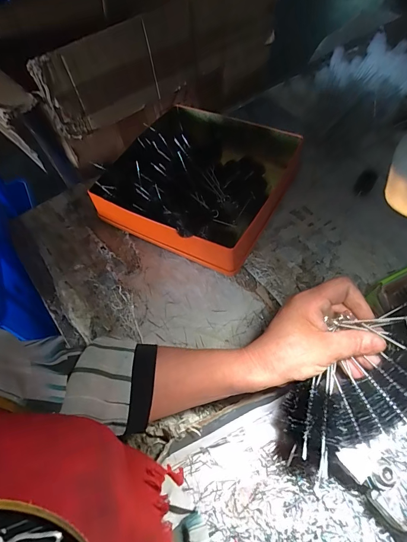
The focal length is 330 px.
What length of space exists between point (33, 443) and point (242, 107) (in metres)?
0.702

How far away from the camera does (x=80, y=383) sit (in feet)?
0.922

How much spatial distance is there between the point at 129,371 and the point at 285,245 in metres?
0.302

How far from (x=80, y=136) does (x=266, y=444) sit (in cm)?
51.6

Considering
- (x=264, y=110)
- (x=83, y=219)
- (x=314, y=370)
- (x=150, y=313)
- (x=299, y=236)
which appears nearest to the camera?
(x=314, y=370)

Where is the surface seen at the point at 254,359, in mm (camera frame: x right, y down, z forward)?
(44, 77, 287)

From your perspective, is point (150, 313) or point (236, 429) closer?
point (236, 429)

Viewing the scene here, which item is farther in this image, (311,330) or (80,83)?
(80,83)

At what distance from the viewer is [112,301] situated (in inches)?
18.22

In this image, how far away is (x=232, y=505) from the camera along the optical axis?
1.090 feet

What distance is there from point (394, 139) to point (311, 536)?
593 millimetres

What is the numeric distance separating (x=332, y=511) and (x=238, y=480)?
0.092 metres

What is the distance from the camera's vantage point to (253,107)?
70.6 centimetres

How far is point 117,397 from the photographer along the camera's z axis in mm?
287

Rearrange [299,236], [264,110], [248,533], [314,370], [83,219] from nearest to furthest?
[314,370]
[248,533]
[299,236]
[83,219]
[264,110]

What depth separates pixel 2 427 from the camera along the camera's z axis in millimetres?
185

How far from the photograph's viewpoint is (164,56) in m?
0.530

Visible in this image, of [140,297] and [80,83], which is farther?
[80,83]

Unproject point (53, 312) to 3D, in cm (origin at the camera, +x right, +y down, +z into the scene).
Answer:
(-21.0, 5.8, 46.4)

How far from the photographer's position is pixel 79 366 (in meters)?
0.287

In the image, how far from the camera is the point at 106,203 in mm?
494

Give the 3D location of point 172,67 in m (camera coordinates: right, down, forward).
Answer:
(-0.052, -0.343, 0.559)
